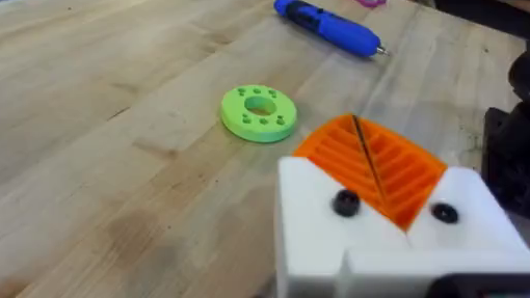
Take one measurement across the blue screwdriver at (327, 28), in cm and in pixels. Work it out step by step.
True size ~ 4.4 cm
Endpoints: (323, 39), (335, 14)
Size in pixels = sqrt((335 - 323)**2 + (39 - 14)**2) = 28 px
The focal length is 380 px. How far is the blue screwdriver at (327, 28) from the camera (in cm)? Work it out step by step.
Distance from the camera = focal length * true size / size in pixels = 380 * 4.4 / 28 = 59.7 cm
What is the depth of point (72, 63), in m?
0.47
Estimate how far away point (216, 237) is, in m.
0.32
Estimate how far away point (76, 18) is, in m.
0.56
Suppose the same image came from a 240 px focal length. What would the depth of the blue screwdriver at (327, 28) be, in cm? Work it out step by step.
Distance from the camera = focal length * true size / size in pixels = 240 * 4.4 / 28 = 37.7 cm
